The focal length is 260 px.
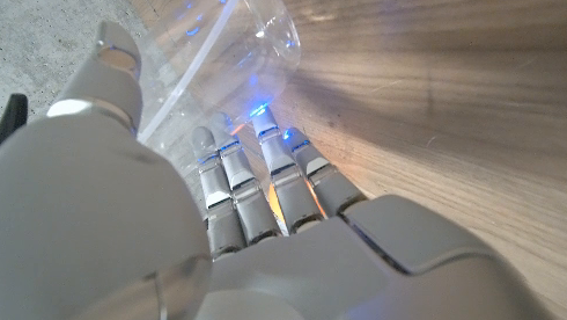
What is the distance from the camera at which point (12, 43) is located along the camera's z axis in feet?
1.82

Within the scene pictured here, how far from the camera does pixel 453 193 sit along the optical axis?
0.17m

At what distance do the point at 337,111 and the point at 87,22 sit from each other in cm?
72.9

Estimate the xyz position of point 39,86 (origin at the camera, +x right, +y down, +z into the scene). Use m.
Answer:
(-0.610, -0.169, 0.604)

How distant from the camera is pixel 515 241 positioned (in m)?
0.16

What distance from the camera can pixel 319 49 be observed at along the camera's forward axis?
0.19 meters

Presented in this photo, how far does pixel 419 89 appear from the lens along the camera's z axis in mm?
144

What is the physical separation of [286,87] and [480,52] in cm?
17.0

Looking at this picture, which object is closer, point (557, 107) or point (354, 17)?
point (557, 107)

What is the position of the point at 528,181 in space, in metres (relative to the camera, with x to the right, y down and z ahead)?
(0.111, 0.010, 0.130)

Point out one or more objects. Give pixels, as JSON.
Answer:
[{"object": "clear bottle", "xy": [233, 41]}]

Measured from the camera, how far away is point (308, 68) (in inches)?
8.34

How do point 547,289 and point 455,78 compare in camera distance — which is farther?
point 547,289

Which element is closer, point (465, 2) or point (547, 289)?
point (465, 2)

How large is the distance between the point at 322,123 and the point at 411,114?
0.10 metres

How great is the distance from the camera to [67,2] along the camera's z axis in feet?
1.94

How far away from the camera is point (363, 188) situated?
10.24 inches

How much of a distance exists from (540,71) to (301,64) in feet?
0.47
